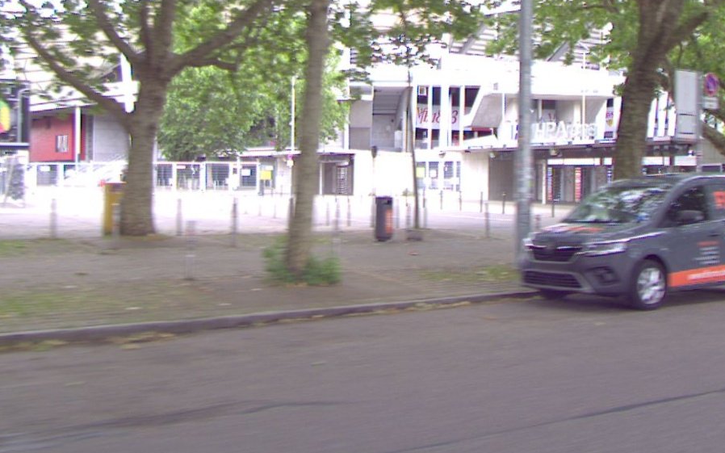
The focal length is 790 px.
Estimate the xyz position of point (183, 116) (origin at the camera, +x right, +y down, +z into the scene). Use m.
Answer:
(-17.97, -10.62, 78.93)

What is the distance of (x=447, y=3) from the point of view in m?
22.0

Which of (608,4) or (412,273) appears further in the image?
(608,4)

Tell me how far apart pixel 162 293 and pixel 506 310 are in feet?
14.7

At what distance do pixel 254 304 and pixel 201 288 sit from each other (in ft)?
4.37

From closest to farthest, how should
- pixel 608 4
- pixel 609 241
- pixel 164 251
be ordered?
pixel 609 241, pixel 164 251, pixel 608 4

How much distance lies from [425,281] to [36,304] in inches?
220

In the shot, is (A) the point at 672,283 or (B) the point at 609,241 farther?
(A) the point at 672,283

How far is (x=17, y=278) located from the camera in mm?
11445

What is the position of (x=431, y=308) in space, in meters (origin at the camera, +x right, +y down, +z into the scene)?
(0.88, 1.01, 10.34)

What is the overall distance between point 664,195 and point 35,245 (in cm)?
1167

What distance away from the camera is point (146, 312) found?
9.40 meters

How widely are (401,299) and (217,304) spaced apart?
96.7 inches

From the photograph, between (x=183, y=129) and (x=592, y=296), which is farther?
(x=183, y=129)

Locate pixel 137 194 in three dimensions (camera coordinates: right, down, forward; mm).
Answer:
(-4987, -685, 17500)

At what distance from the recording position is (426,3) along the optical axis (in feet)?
70.9

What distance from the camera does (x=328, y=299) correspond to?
34.5 ft

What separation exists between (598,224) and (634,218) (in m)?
0.53

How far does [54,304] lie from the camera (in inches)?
385

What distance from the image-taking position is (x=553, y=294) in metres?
11.7

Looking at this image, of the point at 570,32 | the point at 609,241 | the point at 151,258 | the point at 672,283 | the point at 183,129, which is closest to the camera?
the point at 609,241

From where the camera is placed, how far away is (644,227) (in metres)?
10.6

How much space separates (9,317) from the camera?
8.87 metres
